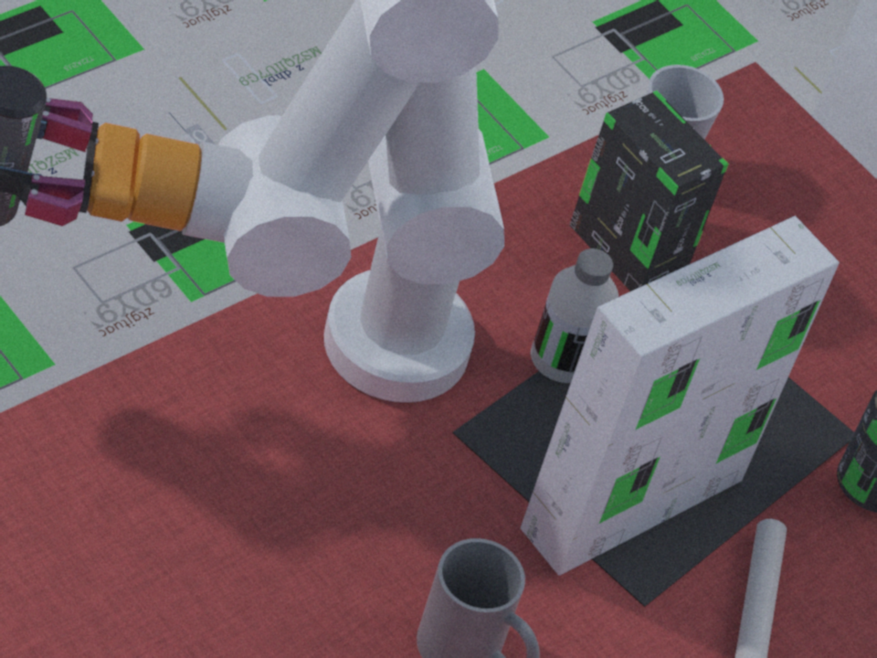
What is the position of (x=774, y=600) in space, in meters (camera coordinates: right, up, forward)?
(0.273, -0.221, 2.177)

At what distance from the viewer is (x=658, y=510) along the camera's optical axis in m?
2.204

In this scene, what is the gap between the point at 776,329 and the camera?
2.076m

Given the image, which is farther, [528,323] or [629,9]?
[629,9]

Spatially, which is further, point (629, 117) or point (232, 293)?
point (232, 293)

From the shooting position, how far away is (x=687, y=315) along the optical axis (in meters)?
1.992

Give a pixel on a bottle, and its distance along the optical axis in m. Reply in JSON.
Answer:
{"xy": [572, 313], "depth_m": 2.241}

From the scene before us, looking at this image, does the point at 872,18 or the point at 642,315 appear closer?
the point at 642,315

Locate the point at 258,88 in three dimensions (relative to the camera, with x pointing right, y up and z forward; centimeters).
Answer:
(-23.3, 31.2, 347.2)

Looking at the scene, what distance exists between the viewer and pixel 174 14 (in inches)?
139.01

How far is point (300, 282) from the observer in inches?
81.53

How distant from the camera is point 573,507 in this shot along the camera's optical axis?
2.118m

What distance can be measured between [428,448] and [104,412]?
0.271m

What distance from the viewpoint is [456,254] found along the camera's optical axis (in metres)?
2.134

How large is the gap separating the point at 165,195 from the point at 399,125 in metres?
0.186

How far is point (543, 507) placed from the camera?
215.6 centimetres

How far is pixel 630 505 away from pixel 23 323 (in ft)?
3.929

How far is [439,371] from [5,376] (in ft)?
3.257
